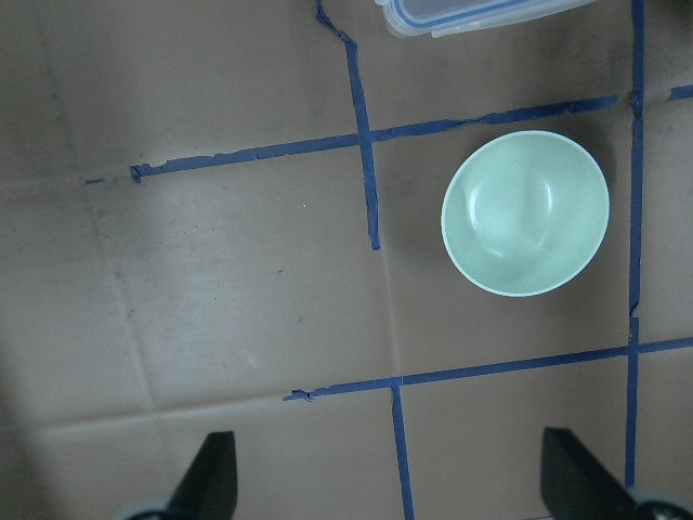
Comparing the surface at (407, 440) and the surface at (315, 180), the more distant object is the surface at (407, 440).
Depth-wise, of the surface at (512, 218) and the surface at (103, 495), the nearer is the surface at (512, 218).
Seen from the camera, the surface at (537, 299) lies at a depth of 47.7 centimetres.
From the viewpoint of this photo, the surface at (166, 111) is 42.4 centimetres away.
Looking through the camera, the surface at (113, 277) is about 46.3 centimetres away.
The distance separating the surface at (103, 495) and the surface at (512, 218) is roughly 50.6 centimetres.
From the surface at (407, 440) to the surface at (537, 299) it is 19.5 centimetres.
